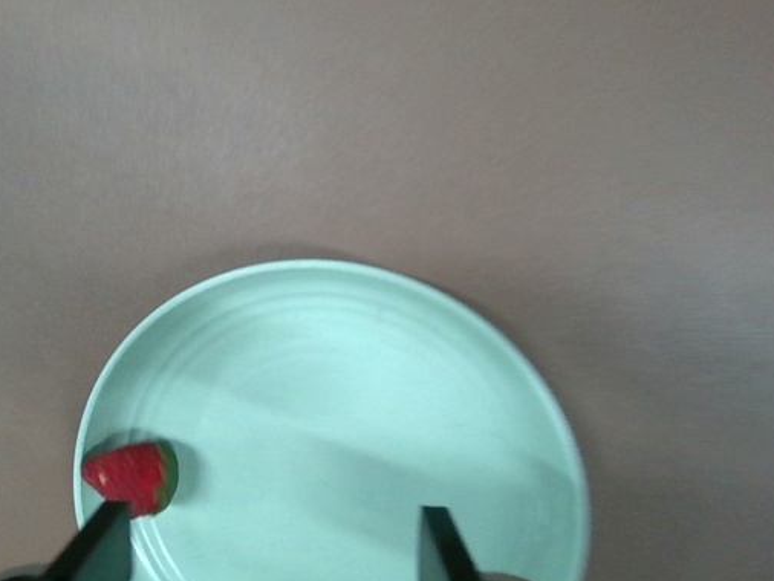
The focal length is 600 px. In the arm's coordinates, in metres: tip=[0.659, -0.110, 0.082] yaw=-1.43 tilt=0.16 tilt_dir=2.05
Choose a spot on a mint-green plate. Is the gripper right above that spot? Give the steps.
Mint-green plate: at (329, 396)
Going straight down, the gripper lands at: (318, 445)
Gap right in the picture ~ 0.006 m
Gap up in the picture ~ 0.021 m
Picture right, in the arm's axes = (cos(yaw), sin(yaw)) = (cos(-1.43), sin(-1.43)) = (0.140, -0.990)
Picture up, in the arm's axes = (-sin(yaw), cos(yaw)) = (0.990, 0.140)
Move = gap right * picture right + gap up * picture up = 0.006 * (0.140, -0.990) + 0.021 * (0.990, 0.140) = (0.022, -0.003) m
New position = tip + move = (0.659, -0.110) + (0.022, -0.003) = (0.681, -0.113) m
Length of the move = sqrt(0.022**2 + (-0.003)**2) = 0.022 m
Lined up (within 0.02 m)? 0.022 >= 0.02, so no
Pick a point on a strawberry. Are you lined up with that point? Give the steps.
Strawberry: at (135, 473)
Going straight down, the gripper lands at: (318, 445)
Gap right in the picture ~ -0.072 m
Gap up in the picture ~ -0.008 m
Picture right, in the arm's axes = (cos(yaw), sin(yaw)) = (cos(-1.43), sin(-1.43)) = (0.140, -0.990)
Picture up, in the arm's axes = (-sin(yaw), cos(yaw)) = (0.990, 0.140)
Move = gap right * picture right + gap up * picture up = -0.072 * (0.140, -0.990) + (-0.008) * (0.990, 0.140) = (-0.018, 0.070) m
New position = tip + move = (0.659, -0.110) + (-0.018, 0.070) = (0.641, -0.040) m
Length of the move = sqrt((-0.018)**2 + 0.070**2) = 0.072 m
Lined up (within 0.02 m)? 0.072 >= 0.02, so no
